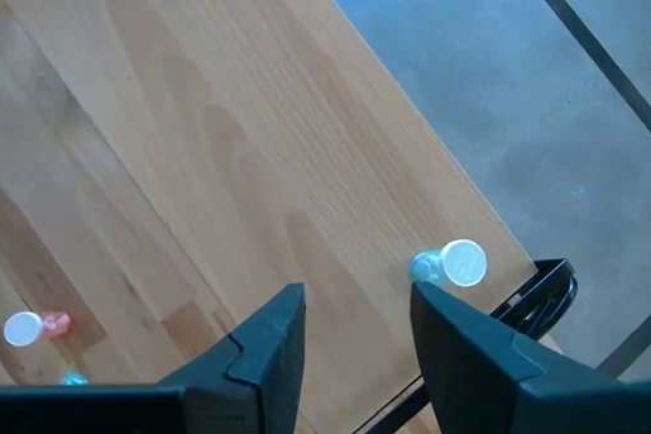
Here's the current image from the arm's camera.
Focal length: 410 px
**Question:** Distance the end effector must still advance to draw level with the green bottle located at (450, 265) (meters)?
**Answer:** Around 0.110 meters to go.

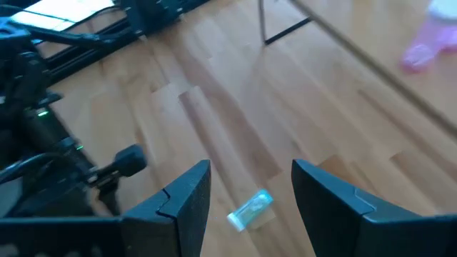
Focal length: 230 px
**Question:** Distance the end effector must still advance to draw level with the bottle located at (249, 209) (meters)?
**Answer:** Around 0.175 meters to go.

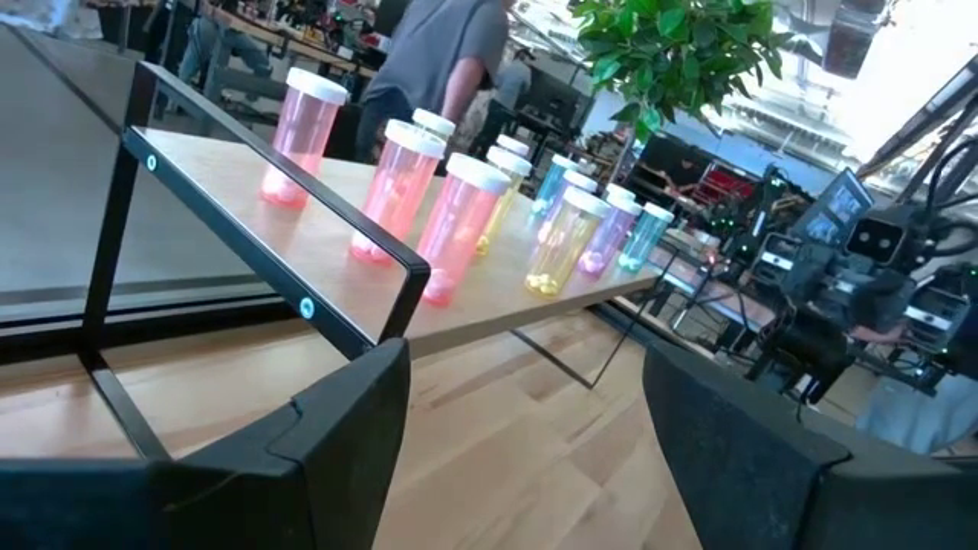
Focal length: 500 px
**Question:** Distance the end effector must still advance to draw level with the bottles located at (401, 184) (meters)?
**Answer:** Around 0.115 meters to go.

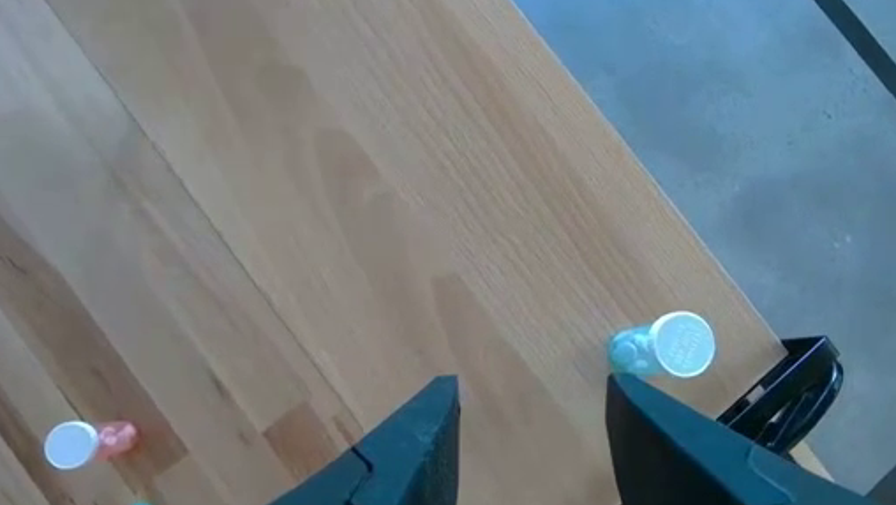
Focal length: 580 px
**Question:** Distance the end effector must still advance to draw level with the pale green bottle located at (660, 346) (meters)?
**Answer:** Around 0.110 meters to go.

